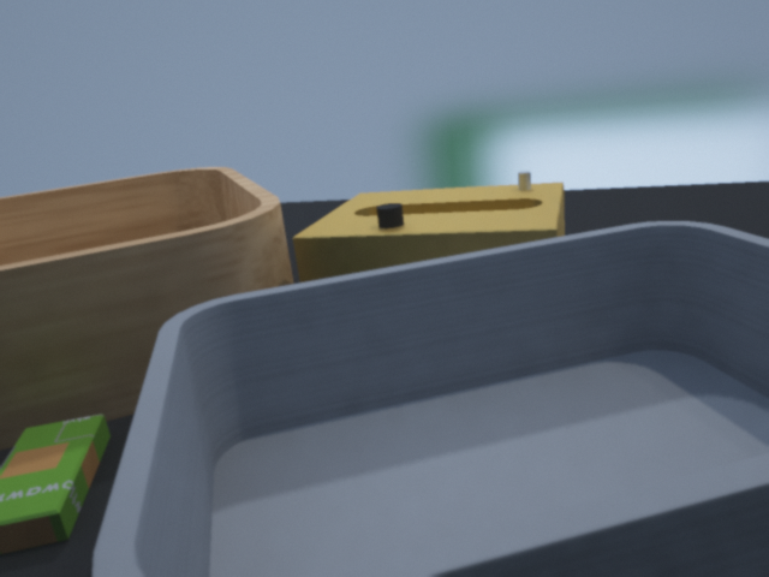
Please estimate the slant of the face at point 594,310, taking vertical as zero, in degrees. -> ~0°.
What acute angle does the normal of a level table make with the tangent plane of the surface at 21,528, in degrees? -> ~1°.
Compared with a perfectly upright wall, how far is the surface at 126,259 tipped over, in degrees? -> ~0°.
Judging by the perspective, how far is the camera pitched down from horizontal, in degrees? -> ~19°.
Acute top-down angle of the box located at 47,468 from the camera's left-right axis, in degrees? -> ~79°.
